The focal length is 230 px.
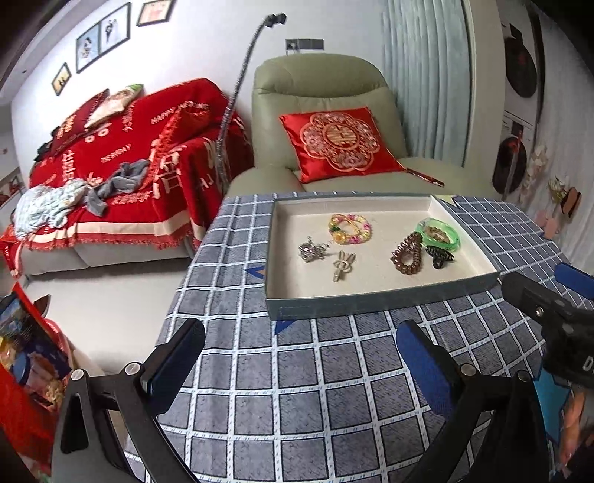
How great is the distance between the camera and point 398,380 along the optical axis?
0.546ft

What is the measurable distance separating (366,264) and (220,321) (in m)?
0.186

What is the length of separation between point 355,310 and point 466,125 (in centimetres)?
110.7

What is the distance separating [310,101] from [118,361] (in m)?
1.483

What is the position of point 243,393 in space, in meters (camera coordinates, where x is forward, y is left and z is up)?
(0.169, 0.049, -0.121)

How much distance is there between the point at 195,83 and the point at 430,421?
1.681 m

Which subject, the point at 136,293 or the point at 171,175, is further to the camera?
the point at 136,293

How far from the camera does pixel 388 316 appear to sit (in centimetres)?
22.2

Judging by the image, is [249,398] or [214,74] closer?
[249,398]

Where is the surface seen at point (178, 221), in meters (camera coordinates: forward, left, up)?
(0.769, 0.453, 0.122)

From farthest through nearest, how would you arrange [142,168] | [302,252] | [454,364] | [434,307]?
1. [142,168]
2. [302,252]
3. [434,307]
4. [454,364]

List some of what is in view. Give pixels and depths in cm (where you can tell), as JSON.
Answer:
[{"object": "sofa", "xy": [111, 253], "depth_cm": 88.6}, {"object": "red gift bag", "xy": [26, 371]}]

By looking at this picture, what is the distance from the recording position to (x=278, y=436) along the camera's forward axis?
138 millimetres

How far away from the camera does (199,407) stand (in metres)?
0.156

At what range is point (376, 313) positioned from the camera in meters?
0.226

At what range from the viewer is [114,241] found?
0.809m

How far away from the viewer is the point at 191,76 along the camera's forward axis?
3.618ft

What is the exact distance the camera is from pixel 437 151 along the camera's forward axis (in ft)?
2.991
